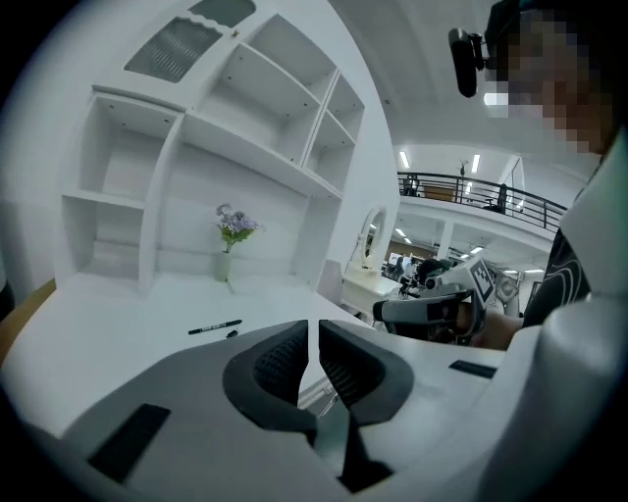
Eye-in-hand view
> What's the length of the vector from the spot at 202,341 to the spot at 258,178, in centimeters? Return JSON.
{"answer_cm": 69.7}
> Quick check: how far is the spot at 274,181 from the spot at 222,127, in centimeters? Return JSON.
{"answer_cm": 43.0}
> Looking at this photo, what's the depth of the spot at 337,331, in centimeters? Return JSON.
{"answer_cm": 8.3}
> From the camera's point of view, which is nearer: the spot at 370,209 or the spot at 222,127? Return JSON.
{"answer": "spot at 222,127"}
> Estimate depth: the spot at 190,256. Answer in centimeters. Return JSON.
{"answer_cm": 53.1}
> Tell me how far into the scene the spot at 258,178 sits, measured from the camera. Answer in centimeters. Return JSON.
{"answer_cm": 66.7}
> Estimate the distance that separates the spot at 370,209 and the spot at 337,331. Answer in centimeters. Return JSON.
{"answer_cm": 173.4}
